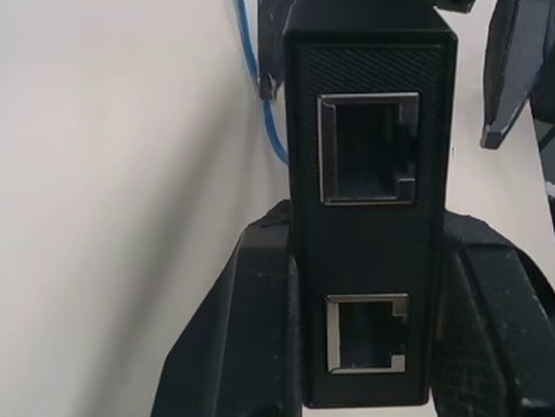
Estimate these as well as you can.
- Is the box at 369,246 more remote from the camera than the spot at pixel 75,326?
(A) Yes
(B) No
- B
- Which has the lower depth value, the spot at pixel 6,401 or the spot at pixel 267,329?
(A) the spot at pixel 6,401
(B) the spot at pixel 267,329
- B
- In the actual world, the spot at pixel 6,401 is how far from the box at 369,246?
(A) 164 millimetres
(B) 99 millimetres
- A
